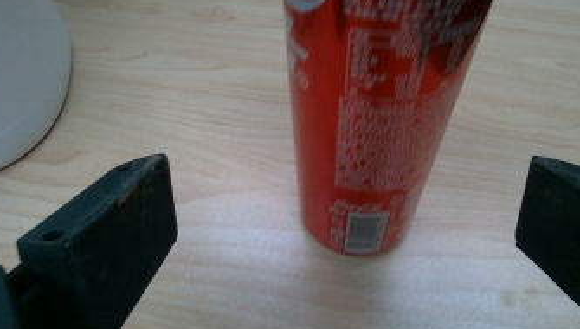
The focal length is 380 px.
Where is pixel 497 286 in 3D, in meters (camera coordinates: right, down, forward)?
(0.092, 0.054, 0.162)

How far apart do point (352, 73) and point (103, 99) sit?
0.707ft

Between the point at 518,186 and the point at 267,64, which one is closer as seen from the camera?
the point at 518,186

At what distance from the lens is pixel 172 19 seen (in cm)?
31.5

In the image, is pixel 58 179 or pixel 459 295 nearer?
pixel 459 295

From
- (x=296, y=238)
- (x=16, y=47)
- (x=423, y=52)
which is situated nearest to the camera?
(x=423, y=52)

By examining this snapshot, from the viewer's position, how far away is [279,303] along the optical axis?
165 millimetres

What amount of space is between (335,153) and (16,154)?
199mm

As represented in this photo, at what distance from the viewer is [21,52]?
216mm

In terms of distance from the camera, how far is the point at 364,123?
107mm

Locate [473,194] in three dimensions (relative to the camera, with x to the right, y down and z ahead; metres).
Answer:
(0.096, 0.016, 0.192)

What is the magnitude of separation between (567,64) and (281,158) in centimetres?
21.5

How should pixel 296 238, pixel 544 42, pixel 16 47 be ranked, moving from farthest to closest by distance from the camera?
pixel 544 42 > pixel 16 47 > pixel 296 238

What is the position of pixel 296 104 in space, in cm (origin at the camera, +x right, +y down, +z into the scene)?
(0.2, -1.9, 12.1)

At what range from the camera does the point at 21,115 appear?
0.721 feet

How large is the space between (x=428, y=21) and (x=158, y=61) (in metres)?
0.239

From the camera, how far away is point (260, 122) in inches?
9.22

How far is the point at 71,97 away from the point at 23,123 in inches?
1.77

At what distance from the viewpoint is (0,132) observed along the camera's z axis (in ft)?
0.696

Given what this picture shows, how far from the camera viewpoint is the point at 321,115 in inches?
4.43

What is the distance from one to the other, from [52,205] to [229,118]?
10.6 cm

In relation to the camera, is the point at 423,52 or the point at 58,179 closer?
the point at 423,52

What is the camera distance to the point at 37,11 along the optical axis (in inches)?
9.14
